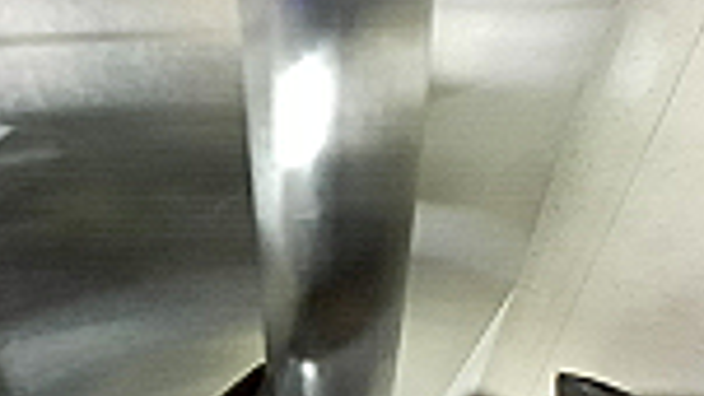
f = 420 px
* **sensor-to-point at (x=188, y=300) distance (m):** 0.154
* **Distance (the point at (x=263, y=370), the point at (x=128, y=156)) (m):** 0.072
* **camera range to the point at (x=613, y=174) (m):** 0.710
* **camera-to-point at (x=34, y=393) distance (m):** 0.133
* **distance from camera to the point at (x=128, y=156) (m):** 0.122
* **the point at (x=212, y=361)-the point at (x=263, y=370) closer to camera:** point at (x=263, y=370)
